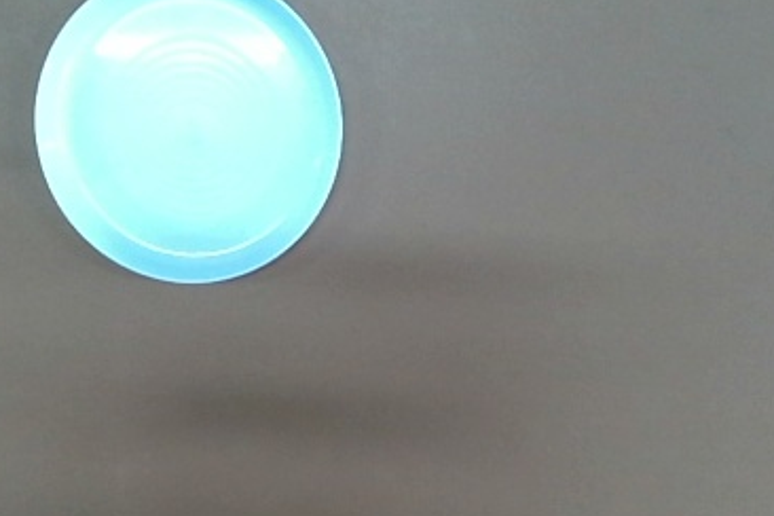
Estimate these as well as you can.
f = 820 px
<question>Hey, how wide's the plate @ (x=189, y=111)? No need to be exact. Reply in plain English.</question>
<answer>About 7 in, judging by the image.</answer>
